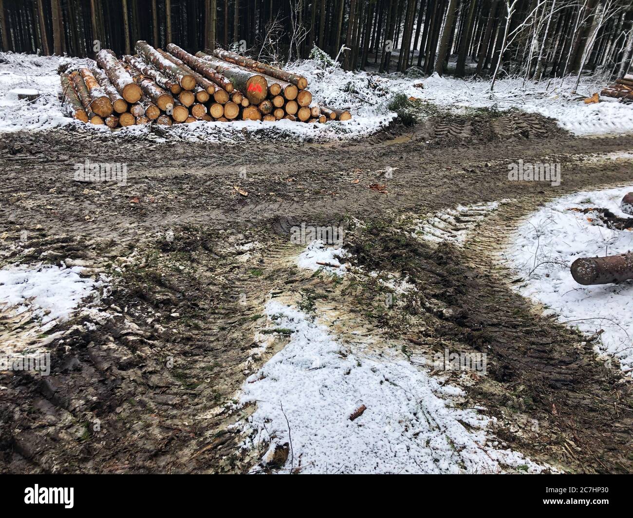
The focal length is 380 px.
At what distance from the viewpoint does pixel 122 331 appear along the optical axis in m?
3.85

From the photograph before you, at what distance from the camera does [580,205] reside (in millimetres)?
7543

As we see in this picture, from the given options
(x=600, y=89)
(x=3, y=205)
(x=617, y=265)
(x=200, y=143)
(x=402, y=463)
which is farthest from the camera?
(x=600, y=89)

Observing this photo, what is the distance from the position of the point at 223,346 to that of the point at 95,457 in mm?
1463

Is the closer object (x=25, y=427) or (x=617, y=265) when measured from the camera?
(x=25, y=427)

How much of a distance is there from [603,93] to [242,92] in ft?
45.5

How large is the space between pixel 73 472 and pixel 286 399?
156cm

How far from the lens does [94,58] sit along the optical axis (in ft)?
64.2

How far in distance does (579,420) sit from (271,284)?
11.4 ft

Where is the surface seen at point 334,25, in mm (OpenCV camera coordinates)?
(1092, -14385, 23406)

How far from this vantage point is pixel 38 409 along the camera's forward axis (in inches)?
116

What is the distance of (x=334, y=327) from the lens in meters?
4.12

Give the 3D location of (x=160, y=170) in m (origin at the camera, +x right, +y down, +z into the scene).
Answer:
(-3.16, -1.79, 7.75)

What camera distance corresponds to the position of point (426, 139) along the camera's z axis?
1122 centimetres

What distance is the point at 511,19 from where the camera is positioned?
21141 mm

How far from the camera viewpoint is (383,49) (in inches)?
901

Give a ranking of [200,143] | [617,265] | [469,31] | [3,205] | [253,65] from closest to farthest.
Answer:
[617,265] < [3,205] < [200,143] < [253,65] < [469,31]

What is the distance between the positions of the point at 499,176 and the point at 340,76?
868cm

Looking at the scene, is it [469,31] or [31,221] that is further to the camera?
[469,31]

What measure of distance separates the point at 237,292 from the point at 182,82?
25.5 feet

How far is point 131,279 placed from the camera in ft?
15.2

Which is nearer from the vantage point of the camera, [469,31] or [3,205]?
[3,205]

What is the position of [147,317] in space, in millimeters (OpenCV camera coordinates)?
(-1840, 637, 4156)
